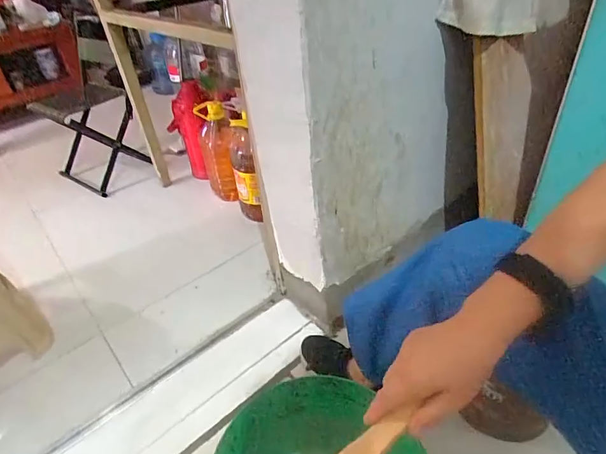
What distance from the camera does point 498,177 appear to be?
88.8 centimetres

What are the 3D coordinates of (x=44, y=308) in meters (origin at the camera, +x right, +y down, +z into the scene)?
(-0.683, 0.215, 1.062)

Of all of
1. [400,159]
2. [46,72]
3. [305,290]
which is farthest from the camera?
[46,72]

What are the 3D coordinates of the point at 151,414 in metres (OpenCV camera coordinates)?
(-0.302, 0.375, 0.803)

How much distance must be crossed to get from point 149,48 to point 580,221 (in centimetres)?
224.4

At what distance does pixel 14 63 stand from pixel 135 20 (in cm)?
153.3

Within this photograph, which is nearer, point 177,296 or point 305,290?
point 305,290

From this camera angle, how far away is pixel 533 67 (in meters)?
0.804

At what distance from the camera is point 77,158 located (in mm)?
1657

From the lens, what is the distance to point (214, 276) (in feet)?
3.730

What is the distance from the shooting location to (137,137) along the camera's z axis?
152.9cm

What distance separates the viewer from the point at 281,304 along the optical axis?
0.989 m

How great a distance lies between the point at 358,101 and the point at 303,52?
142 millimetres

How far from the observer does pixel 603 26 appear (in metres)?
0.640

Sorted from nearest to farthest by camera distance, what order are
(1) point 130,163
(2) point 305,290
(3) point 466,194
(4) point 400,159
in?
(4) point 400,159 → (2) point 305,290 → (3) point 466,194 → (1) point 130,163

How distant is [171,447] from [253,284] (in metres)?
0.458

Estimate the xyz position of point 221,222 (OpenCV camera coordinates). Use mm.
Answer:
(-280, -16, 1386)

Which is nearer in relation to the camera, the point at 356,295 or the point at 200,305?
the point at 356,295

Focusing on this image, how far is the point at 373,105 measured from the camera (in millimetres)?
711

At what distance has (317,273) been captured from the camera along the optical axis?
855mm

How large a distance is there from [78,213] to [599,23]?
1524 millimetres

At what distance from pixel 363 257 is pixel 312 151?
33.7 centimetres
